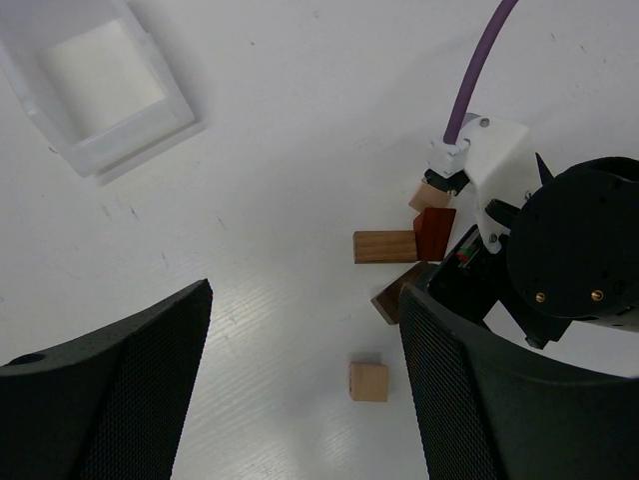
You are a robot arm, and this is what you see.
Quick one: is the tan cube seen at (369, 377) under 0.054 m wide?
yes
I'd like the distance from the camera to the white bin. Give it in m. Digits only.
0.413
